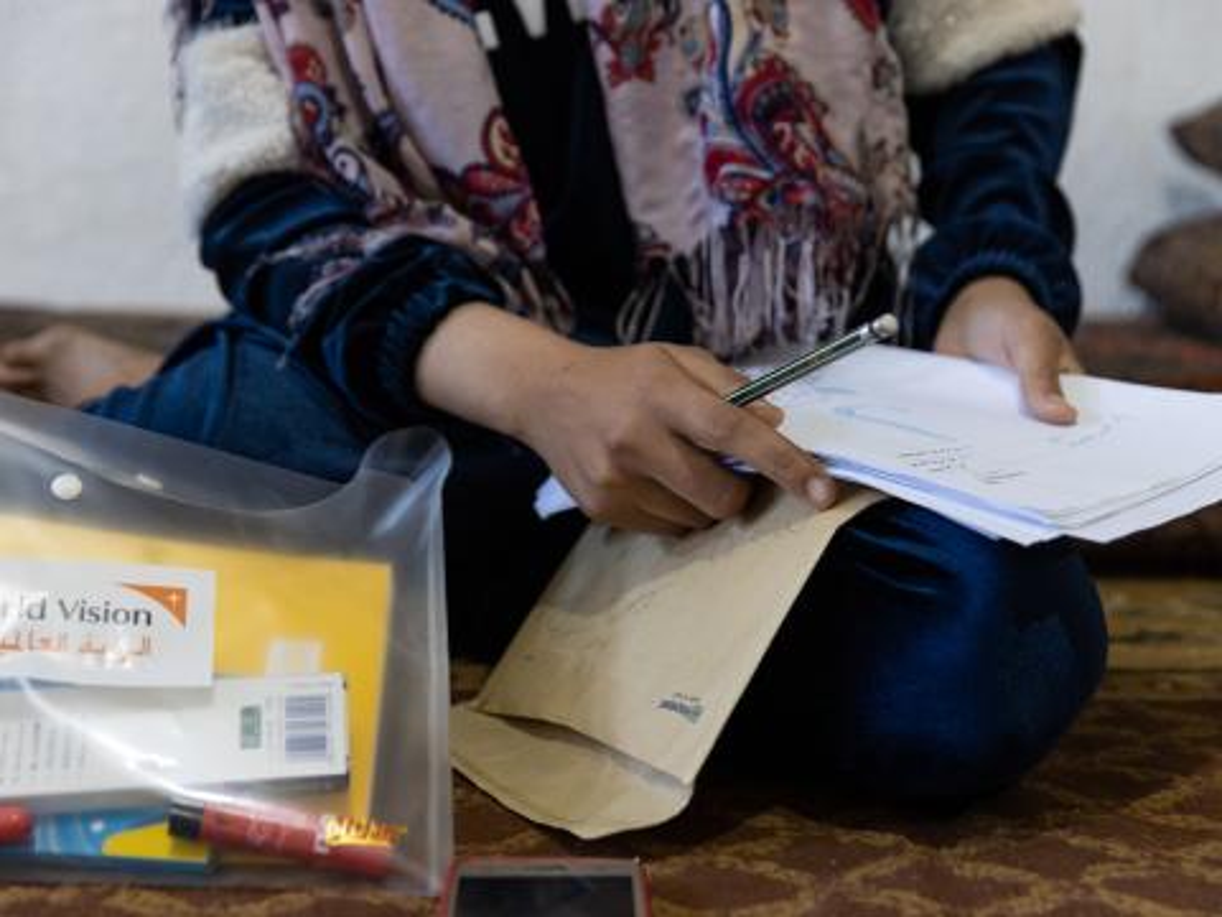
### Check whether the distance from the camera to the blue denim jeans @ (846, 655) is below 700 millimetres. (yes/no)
No.

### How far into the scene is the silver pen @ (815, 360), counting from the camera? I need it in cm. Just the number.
108.9

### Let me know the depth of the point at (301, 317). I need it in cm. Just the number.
126.2

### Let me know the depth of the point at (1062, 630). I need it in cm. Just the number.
113.6

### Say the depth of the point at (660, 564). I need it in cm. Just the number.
118.4

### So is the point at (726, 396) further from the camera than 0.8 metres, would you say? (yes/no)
Yes.

